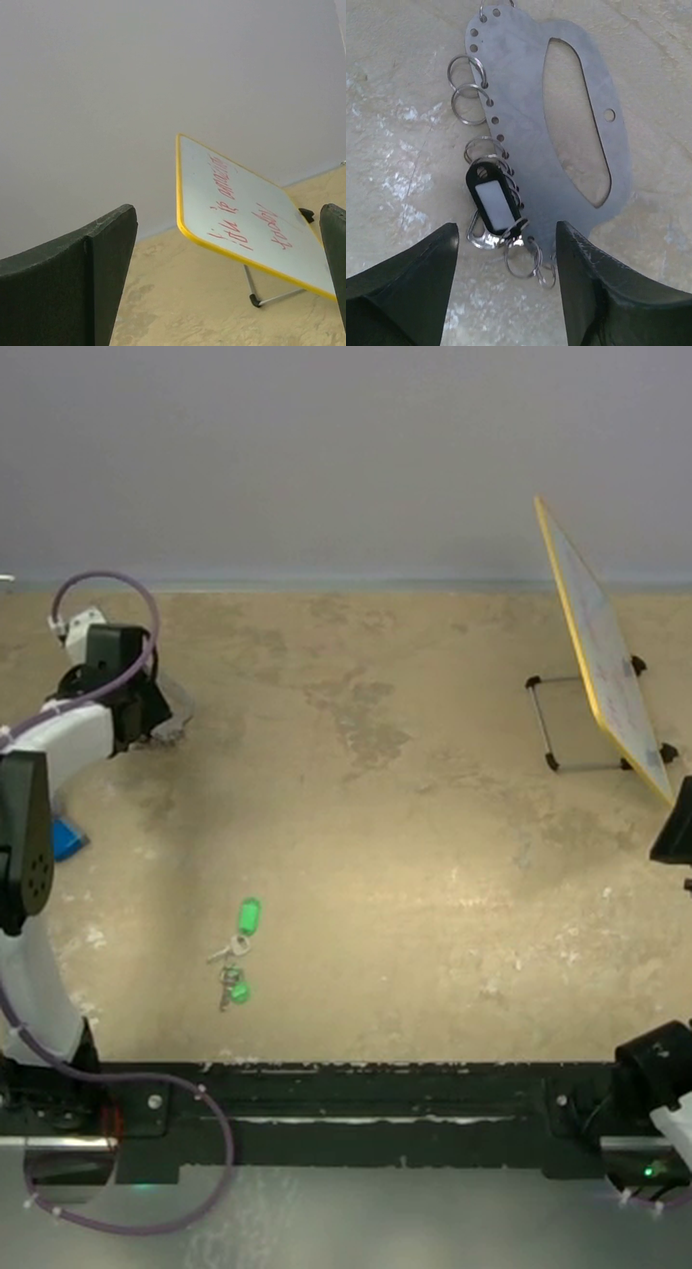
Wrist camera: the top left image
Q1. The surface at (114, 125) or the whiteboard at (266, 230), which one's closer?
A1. The whiteboard at (266, 230).

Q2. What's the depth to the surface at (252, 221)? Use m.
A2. 0.422 meters.

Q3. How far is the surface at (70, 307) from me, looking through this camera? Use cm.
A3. 9.5 centimeters.

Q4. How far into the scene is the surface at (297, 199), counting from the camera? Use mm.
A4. 661 millimeters.

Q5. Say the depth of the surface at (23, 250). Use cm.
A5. 93.2 centimeters.

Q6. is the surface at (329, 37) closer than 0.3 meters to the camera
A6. No.

